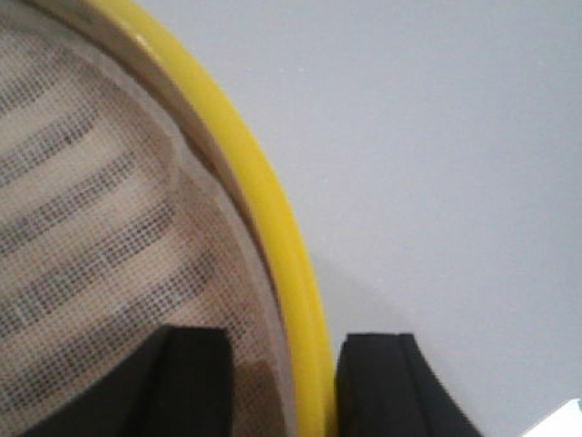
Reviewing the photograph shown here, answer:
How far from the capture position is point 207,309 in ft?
0.495

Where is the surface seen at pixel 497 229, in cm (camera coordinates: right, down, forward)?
(7.9, 0.4, 24.4)

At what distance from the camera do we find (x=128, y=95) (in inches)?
6.28

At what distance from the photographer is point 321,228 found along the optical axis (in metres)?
0.243

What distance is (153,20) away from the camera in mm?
122

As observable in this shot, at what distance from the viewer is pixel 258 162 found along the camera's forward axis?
0.378 ft

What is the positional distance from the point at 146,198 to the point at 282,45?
0.426 ft

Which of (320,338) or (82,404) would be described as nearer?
(82,404)

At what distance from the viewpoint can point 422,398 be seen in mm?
93

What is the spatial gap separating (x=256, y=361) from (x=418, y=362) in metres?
0.050

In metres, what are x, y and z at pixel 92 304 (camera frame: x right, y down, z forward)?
(-0.047, 0.021, 0.152)

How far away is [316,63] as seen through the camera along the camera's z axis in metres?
0.263

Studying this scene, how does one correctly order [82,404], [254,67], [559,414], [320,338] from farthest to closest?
1. [254,67]
2. [559,414]
3. [320,338]
4. [82,404]

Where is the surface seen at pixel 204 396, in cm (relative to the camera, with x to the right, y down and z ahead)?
(-1.3, 2.6, 9.2)

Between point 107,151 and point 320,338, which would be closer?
point 320,338

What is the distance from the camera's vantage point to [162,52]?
0.395ft

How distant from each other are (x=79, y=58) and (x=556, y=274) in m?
0.183

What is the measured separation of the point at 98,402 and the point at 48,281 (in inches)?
3.00

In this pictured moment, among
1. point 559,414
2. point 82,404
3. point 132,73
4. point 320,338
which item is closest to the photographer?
point 82,404

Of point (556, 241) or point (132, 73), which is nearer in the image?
point (132, 73)

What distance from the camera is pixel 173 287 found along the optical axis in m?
0.153

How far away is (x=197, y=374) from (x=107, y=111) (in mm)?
87

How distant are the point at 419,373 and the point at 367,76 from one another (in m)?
0.181
